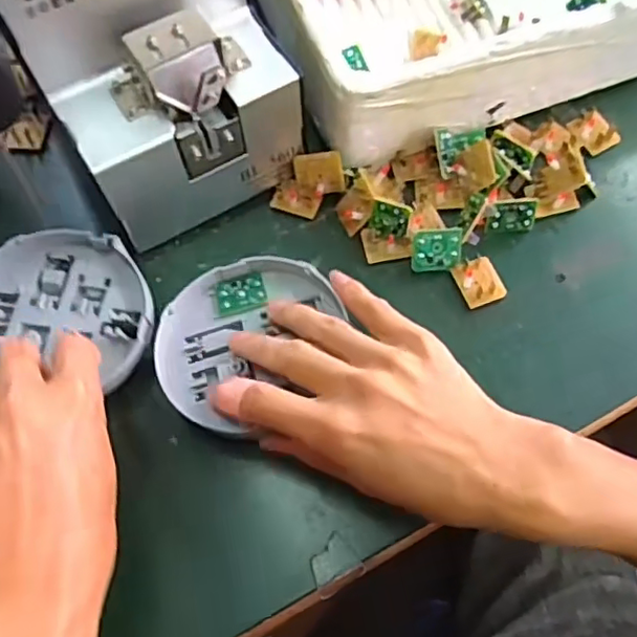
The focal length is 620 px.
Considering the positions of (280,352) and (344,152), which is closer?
(280,352)

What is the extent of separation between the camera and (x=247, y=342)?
331 mm

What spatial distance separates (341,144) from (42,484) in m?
0.26

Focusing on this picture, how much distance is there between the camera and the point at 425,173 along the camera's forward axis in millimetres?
406

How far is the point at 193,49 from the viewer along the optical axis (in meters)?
0.33

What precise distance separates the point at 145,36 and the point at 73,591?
10.22 inches

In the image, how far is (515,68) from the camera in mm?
378

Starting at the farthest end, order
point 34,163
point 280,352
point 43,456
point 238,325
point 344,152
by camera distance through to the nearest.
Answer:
point 34,163 → point 344,152 → point 238,325 → point 280,352 → point 43,456

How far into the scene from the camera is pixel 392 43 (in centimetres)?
43.0

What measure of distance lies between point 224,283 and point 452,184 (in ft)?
0.51

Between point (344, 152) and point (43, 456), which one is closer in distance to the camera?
point (43, 456)

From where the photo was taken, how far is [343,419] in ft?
0.87

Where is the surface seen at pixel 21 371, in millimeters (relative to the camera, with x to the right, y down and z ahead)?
(-127, 24, 272)

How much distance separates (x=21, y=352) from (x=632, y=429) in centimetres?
101.9

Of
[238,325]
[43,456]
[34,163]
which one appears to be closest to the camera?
[43,456]

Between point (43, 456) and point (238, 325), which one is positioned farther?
point (238, 325)

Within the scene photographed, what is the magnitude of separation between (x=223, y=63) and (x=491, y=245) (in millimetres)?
187

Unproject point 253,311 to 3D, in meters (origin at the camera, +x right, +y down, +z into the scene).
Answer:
(-0.037, -0.003, 0.357)

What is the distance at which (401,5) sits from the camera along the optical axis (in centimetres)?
44.9

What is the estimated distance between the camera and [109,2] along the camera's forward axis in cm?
33.0

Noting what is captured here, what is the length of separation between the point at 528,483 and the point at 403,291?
14.8 centimetres

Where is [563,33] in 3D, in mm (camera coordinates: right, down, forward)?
(141, -162, 367)

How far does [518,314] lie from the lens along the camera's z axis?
36.7 cm
